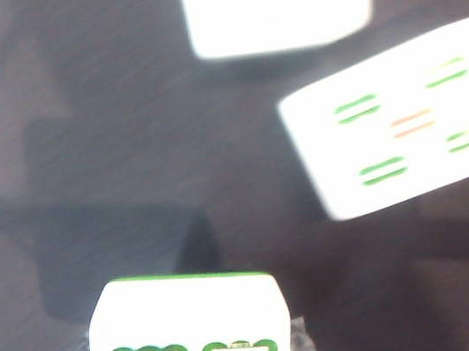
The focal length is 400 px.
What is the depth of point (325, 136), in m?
0.095
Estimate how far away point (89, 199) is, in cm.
12.6
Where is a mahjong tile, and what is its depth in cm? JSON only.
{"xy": [406, 123], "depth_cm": 9.3}
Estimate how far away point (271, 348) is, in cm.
8.9
